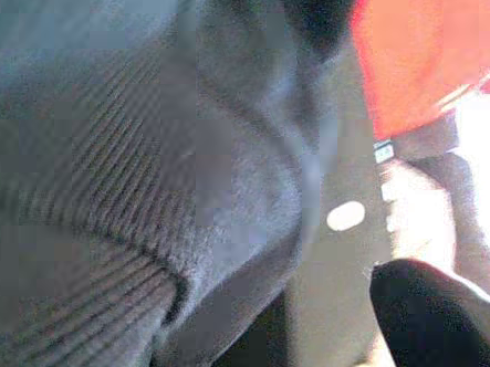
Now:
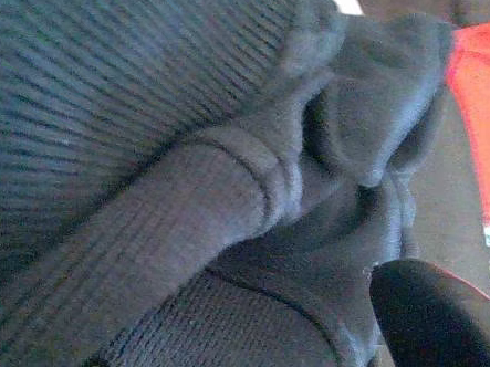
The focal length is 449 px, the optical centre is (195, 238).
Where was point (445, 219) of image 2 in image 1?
[340, 109]
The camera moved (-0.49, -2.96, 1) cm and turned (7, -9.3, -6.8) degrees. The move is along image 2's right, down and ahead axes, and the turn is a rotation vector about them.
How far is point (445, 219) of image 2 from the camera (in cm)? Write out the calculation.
Same point in image 1: (340, 109)
Lens distortion: small
Corrected for the turn = (340, 109) rotated by (-7, 9.3, 6.8) degrees = (433, 183)
Shift in y = 183 - 219 = -36 px
Pixels from centre = 183 - 238 = -55 px
Depth = (focal length × move down - pixels from centre × move ahead) / shift = (449 × (-2.96) - (-55) × 1) / (-36) = (-1329.04 - (-55)) / (-36) = -1274.04 / (-36) = 35.4 cm
